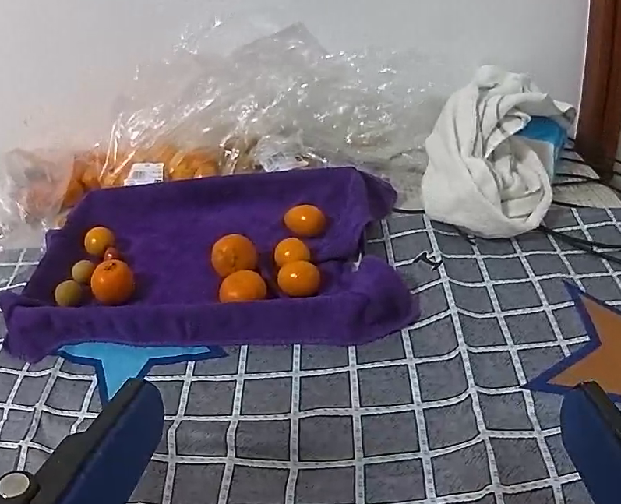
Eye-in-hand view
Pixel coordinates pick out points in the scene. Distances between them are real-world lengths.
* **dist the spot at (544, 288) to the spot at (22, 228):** 58.6 centimetres
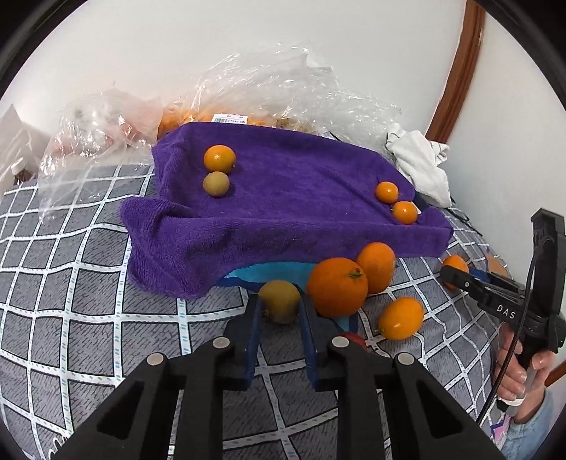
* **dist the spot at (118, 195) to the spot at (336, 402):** 24.5 centimetres
